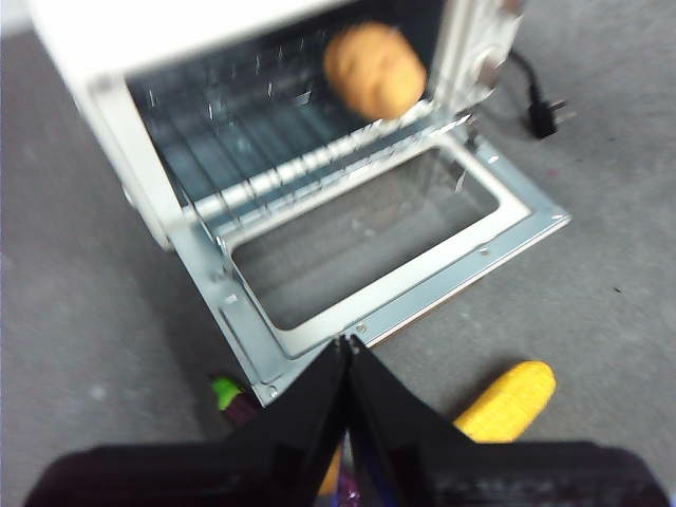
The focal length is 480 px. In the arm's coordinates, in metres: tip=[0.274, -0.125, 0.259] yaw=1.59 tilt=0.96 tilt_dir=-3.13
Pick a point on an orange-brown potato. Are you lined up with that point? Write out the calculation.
Orange-brown potato: pixel (374, 69)
Spot straight below the gripper: (343, 503)
Gap right in the image ~ 0.023 m
Gap up in the image ~ 0.298 m
Image right, in the arm's axes = (cos(yaw), sin(yaw)) = (cos(1.59), sin(1.59)) = (-0.019, 1.000)
Image up, in the arm's axes = (-sin(yaw), cos(yaw)) = (-1.000, -0.019)
Move = gap right * image right + gap up * image up = 0.023 * (-0.019, 1.000) + 0.298 * (-1.000, -0.019) = (-0.298, 0.017) m
Goal = tip + move = (0.274, -0.125) + (-0.298, 0.017) = (-0.024, -0.108) m
Distance to move = sqrt((-0.298)**2 + 0.017**2) = 0.298 m
Lined up (within 0.02 m)? 0.298 >= 0.02, so no
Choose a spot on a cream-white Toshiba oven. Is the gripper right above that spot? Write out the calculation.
Cream-white Toshiba oven: pixel (318, 222)
Spot straight below the gripper: (343, 503)
Gap right in the image ~ -0.025 m
Gap up in the image ~ 0.233 m
Image right, in the arm's axes = (cos(yaw), sin(yaw)) = (cos(1.59), sin(1.59)) = (-0.019, 1.000)
Image up, in the arm's axes = (-sin(yaw), cos(yaw)) = (-1.000, -0.019)
Move = gap right * image right + gap up * image up = -0.025 * (-0.019, 1.000) + 0.233 * (-1.000, -0.019) = (-0.233, -0.029) m
Goal = tip + move = (0.274, -0.125) + (-0.233, -0.029) = (0.041, -0.154) m
Distance to move = sqrt((-0.233)**2 + (-0.029)**2) = 0.235 m
Lined up (within 0.02 m)? 0.235 >= 0.02, so no
